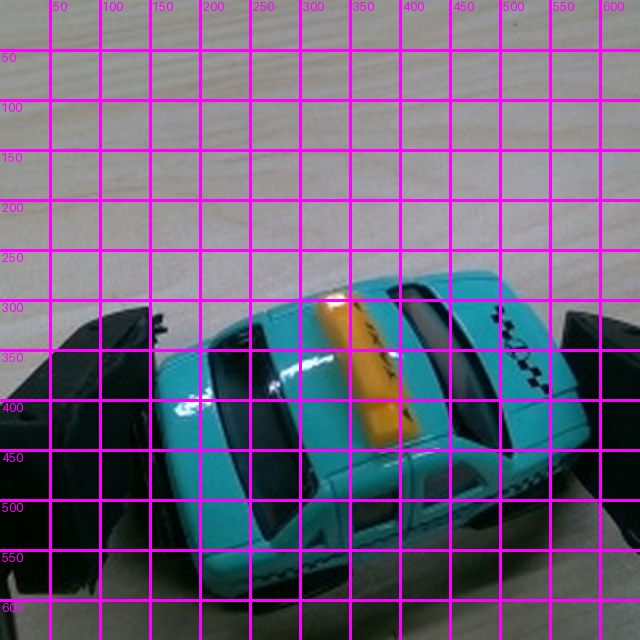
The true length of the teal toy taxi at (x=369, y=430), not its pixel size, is 5.5cm.
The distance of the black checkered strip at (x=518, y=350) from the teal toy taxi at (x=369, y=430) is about 2.8cm.
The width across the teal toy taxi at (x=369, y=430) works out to 3.4cm.
